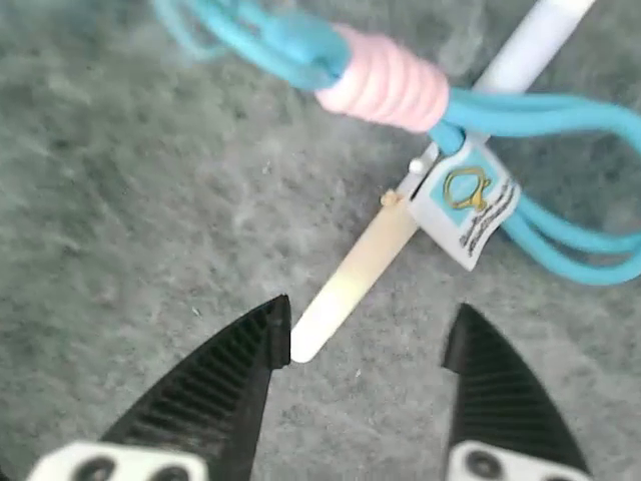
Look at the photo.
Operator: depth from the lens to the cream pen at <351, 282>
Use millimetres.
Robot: 146 millimetres
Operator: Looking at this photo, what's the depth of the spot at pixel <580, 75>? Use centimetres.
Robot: 12.7 centimetres
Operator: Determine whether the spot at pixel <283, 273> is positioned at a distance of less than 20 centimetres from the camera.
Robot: Yep
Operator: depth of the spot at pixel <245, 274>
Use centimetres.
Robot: 15.2 centimetres
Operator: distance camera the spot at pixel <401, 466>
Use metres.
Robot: 0.184 metres
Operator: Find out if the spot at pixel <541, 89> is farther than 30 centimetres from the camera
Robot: Nope
